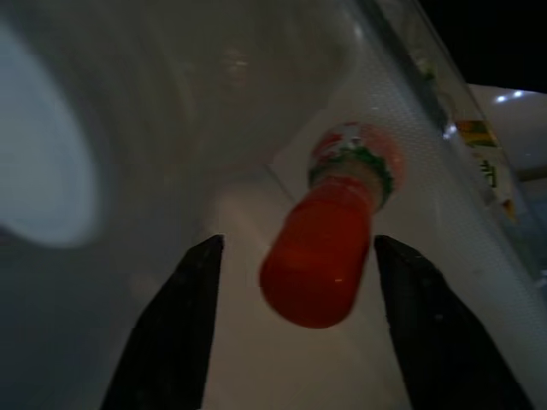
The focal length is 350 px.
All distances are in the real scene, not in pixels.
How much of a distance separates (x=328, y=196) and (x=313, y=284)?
0.106 feet

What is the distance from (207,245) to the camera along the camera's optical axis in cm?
9.9

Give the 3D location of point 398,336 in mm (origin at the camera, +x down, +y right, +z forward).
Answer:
(35, 31, 89)

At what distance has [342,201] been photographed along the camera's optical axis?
10.9 centimetres

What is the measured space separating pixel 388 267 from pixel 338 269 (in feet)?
0.059

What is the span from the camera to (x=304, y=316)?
0.307ft

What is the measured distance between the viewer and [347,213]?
104 millimetres

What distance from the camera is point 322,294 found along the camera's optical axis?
8.9 cm

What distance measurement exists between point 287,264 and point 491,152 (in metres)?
0.352

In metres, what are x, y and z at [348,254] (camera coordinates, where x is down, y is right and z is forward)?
(0.014, 0.018, 0.092)

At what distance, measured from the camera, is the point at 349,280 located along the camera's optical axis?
0.089m

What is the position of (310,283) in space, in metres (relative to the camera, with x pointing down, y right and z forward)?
(0.021, 0.008, 0.089)

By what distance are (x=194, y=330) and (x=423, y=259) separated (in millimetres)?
58

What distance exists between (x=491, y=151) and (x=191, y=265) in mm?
373

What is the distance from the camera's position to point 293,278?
9.0 centimetres

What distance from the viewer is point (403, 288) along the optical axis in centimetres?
8.7

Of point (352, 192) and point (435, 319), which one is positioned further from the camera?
point (352, 192)

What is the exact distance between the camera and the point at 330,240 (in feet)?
0.305
